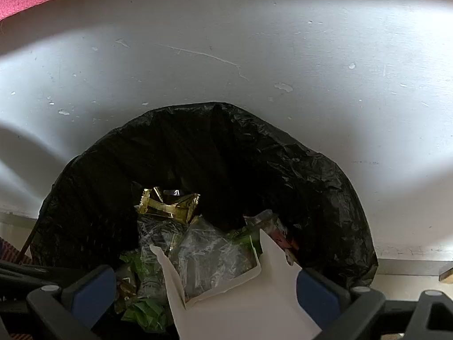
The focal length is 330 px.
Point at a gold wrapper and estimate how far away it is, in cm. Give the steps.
Position in the image: (154, 203)
Edge pixels: (141, 197), (194, 209)
Size in the image = √((194 − 141)² + (209 − 197)²) = 54 px
Physical size ≈ 6.1 cm
Depth = focal length × physical size ÷ size in the image = 330 × 6.1 ÷ 54 = 37.3 cm
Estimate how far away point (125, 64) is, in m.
0.28
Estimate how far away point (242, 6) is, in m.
0.21
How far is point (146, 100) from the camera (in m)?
0.32
